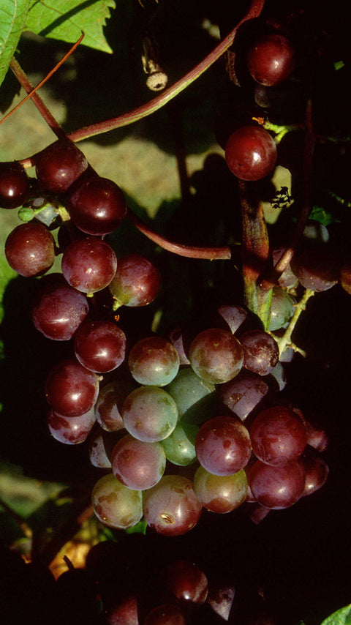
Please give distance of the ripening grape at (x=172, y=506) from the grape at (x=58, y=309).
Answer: approx. 0.067m
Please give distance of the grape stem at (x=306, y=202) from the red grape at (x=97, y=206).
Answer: approx. 0.058m
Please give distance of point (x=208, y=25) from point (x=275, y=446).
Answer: approx. 0.132m
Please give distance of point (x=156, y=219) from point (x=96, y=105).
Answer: approx. 0.044m
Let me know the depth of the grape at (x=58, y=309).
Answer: approx. 0.161m
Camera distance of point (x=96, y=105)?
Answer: approx. 0.186m
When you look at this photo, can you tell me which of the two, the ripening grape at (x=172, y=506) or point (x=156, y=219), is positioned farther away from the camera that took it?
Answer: point (x=156, y=219)
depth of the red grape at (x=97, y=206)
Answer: approx. 0.151m
